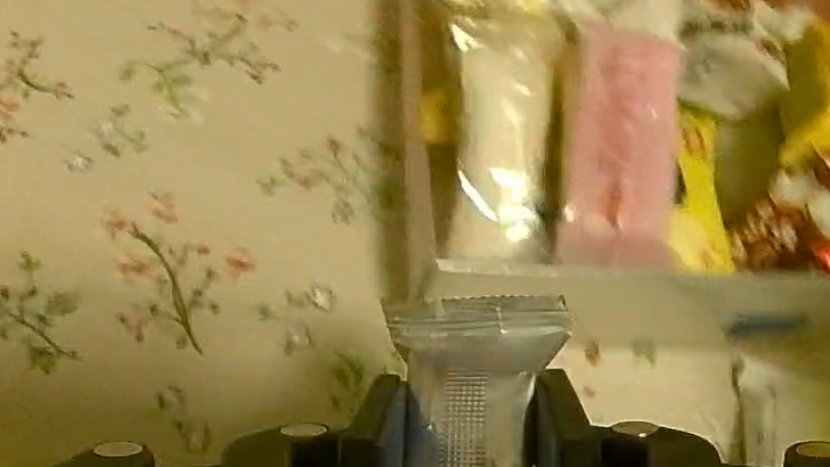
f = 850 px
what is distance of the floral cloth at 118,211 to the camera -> 27.4 cm
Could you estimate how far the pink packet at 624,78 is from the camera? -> 28.3 cm
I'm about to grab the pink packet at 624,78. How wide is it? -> 3.8 cm
